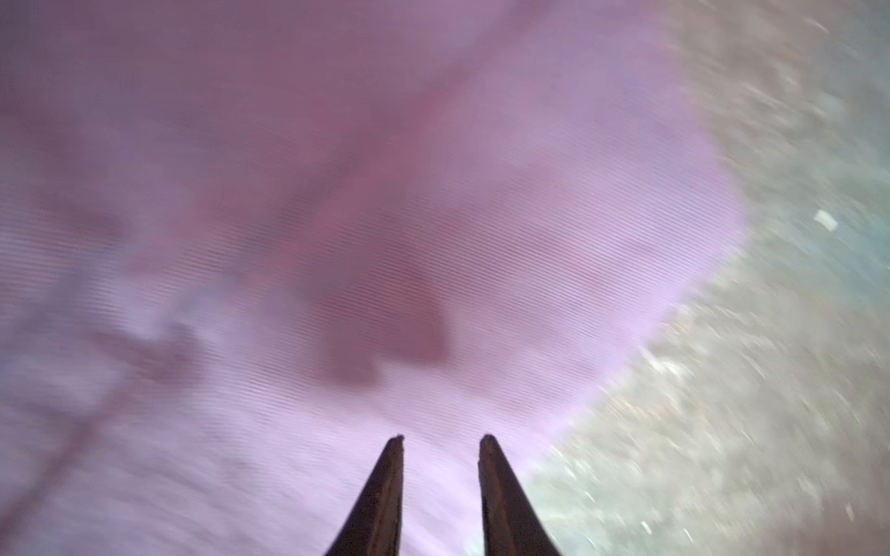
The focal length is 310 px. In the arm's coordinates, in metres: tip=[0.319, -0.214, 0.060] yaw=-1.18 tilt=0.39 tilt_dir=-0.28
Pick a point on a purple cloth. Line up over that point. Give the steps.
Purple cloth: pixel (357, 221)
Where the gripper would land: (411, 378)
Error right in the picture ~ -0.020 m
Error up in the picture ~ 0.066 m
Picture right, in the arm's axes = (cos(yaw), sin(yaw)) = (cos(-1.18), sin(-1.18)) = (0.381, -0.925)
Picture up, in the arm's axes = (-sin(yaw), cos(yaw)) = (0.925, 0.381)
Move = error right * picture right + error up * picture up = -0.020 * (0.381, -0.925) + 0.066 * (0.925, 0.381) = (0.053, 0.044) m
Goal = tip + move = (0.319, -0.214) + (0.053, 0.044) = (0.372, -0.170) m
Length of the move = sqrt(0.053**2 + 0.044**2) = 0.069 m
Lined up already (within 0.02 m)? 0.069 >= 0.02, so no
